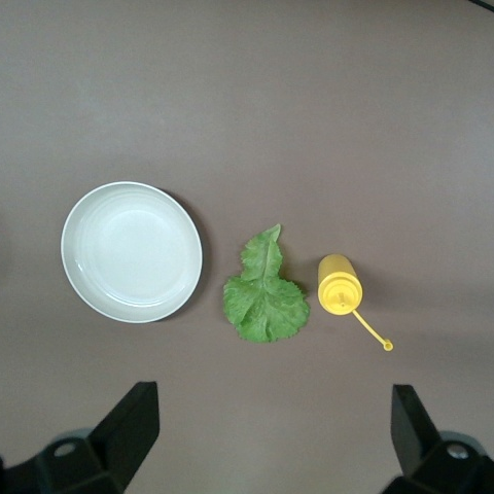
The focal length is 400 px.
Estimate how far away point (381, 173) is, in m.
0.543
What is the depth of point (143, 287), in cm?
57.5
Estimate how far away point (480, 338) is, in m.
0.574
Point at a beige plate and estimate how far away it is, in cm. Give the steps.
Location: (132, 252)
Endpoints: (61, 253), (202, 253)
Size in the image = 202 - 61 = 141 px
Actual size ≈ 19.8 cm
Distance = focal length · actual size / size in the image = 400 · 19.8 / 141 = 56.2 cm
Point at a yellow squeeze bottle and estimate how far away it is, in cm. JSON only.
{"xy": [339, 285], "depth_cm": 41.8}
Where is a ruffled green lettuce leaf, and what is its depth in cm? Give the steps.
Location: (265, 293)
Endpoints: (244, 247), (278, 340)
Size in the image = √((278 - 244)² + (340 - 247)²) = 99 px
Actual size ≈ 14.3 cm
Distance = focal length · actual size / size in the image = 400 · 14.3 / 99 = 57.8 cm
